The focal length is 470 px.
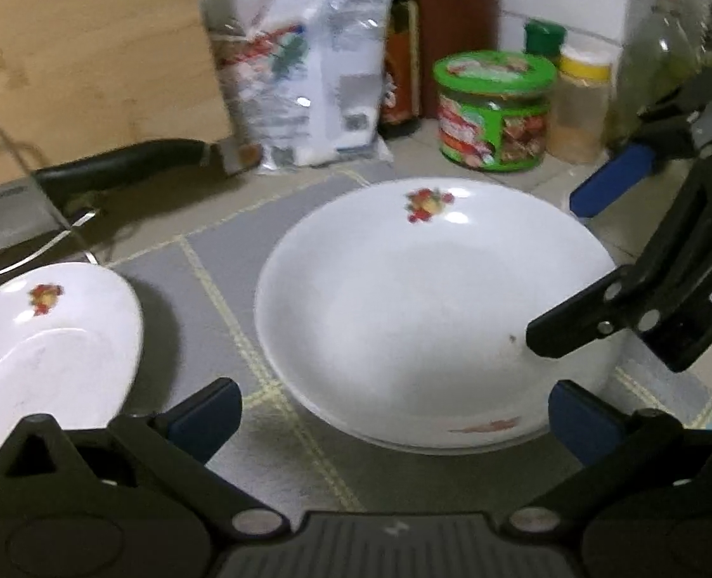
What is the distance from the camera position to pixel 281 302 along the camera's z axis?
247 millimetres

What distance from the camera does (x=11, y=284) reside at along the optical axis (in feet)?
0.89

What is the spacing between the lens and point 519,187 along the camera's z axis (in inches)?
14.41

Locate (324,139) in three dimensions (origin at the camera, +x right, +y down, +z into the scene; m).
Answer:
(-0.027, -0.122, 0.381)

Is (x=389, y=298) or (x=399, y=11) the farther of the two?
(x=399, y=11)

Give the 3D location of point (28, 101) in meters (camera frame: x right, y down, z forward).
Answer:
(-0.238, -0.127, 0.260)

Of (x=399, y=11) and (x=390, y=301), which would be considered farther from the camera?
(x=399, y=11)

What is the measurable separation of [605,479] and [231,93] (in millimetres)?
389

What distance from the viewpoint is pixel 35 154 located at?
27.4 cm

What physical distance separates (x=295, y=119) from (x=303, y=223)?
13.5 cm

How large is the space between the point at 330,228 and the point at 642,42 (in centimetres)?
30.7

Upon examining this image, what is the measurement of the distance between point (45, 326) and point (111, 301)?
6.7cm

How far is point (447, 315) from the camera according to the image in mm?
257

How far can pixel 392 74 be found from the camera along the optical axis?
1.283 ft

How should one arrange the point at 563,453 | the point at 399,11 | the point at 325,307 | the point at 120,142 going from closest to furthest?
1. the point at 563,453
2. the point at 325,307
3. the point at 120,142
4. the point at 399,11

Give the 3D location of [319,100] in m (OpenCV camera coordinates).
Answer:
(-0.031, -0.150, 0.362)

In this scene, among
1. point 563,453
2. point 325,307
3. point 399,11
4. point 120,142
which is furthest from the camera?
point 399,11

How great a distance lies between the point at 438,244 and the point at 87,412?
23.6 centimetres

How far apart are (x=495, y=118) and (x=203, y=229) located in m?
0.24

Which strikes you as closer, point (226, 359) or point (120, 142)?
point (226, 359)

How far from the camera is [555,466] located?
19.4 cm

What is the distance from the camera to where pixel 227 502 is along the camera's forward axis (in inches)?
2.61

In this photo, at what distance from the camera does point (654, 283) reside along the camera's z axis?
127 millimetres
